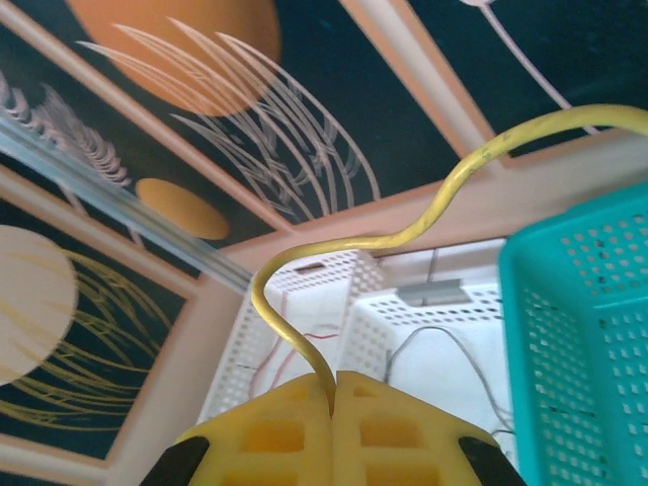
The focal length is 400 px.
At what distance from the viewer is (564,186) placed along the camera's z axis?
40.8cm

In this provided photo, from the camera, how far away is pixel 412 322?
49.2cm

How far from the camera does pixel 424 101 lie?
0.375 meters

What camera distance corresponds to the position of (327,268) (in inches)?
24.76

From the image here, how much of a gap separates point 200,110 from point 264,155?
0.304 ft

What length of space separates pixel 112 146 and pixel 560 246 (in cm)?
61.3

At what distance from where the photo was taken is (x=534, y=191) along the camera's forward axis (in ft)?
1.400

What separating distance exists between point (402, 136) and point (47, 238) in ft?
1.999

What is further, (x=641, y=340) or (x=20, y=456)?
(x=20, y=456)

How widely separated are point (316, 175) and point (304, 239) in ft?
0.585

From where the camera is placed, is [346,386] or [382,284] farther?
[382,284]

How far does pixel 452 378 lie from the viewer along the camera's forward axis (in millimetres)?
435

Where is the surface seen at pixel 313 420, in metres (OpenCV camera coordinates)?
(-0.002, 0.030, 0.069)

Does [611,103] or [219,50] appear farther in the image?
[219,50]

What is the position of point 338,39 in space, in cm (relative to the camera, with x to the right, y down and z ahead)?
(1.3, -18.1, 34.8)

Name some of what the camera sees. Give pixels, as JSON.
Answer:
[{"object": "yellow cable", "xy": [405, 240]}]

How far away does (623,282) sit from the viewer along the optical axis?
1.142 ft

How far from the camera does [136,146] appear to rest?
592mm
